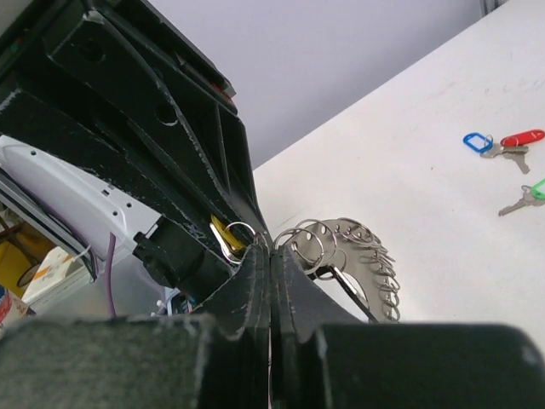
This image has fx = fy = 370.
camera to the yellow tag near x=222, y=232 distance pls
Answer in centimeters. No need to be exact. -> 17 centimeters from the camera.
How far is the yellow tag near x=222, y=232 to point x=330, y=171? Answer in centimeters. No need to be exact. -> Somewhere around 47 centimeters.
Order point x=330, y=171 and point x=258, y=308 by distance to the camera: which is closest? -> Should be point x=258, y=308.
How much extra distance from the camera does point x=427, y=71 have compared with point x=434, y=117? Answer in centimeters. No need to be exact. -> By about 12 centimeters.
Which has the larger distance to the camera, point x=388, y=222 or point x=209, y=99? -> Point x=388, y=222, by depth.
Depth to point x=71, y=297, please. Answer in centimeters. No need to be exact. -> 75 centimeters from the camera.
